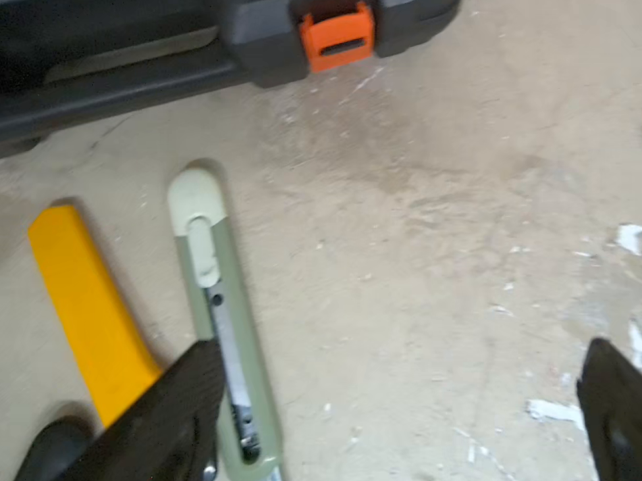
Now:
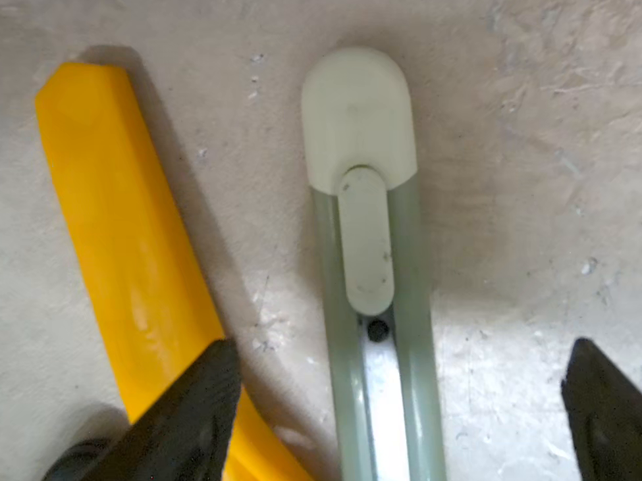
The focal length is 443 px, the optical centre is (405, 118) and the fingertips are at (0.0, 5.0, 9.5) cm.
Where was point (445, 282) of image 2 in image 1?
[253, 272]
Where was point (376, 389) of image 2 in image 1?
[220, 330]
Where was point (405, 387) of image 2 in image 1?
[234, 324]
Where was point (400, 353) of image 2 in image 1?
[229, 306]
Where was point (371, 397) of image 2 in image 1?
[216, 333]
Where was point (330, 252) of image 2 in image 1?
[186, 263]
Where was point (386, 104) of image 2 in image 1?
[207, 188]
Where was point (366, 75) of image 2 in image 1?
[196, 178]
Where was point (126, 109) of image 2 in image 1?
[77, 223]
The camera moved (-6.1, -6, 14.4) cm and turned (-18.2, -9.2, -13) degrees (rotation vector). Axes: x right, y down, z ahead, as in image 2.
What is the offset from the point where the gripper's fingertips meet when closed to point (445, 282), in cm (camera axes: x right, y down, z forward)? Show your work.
Match in image 1: (253, 272)
Lens distortion: small
Without the rotation = (253, 272) rotated by (18.2, 9.2, 13) degrees = (321, 97)
Shift in y = 97 − 282 = -185 px
Pixels from centre = 97 − 118 = -21 px
Depth = (focal length × move down − pixels from centre × move ahead) ÷ shift = (443 × (-6) − (-21) × 14.4) ÷ (-185) = (-2658 − (-302.4)) ÷ (-185) = -2355.6 ÷ (-185) = 12.7 cm
Right of the camera ≈ 1.2 cm
Down from the camera ≈ 4.5 cm
From the fingertips = (right, down, depth) − fingertips = (1.2, 4.5, 12.7) − (0.0, 5.0, 9.5) = (1.2, -0.5, 3.2) cm
If I closed now, would that point be between the fingertips? no
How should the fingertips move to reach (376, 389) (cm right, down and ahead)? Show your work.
Match in image 1: (220, 330)
Lens distortion: small
Without the rotation = (220, 330) rotated by (18.2, 9.2, 13) degrees = (287, 137)
Shift in y = 137 − 389 = -252 px
Pixels from centre = 137 − 118 = 19 px
Depth = (focal length × move down − pixels from centre × move ahead) ÷ shift = (443 × (-6) − 19 × 14.4) ÷ (-252) = (-2658 − 273.6) ÷ (-252) = -2931.6 ÷ (-252) = 11.6 cm
Right of the camera ≈ -0.8 cm
Down from the camera ≈ 6.7 cm
From the fingertips = (right, down, depth) − fingertips = (-0.8, 6.7, 11.6) − (0.0, 5.0, 9.5) = (-0.8, 1.7, 2.1) cm
If I closed now, would that point be between the fingertips? no
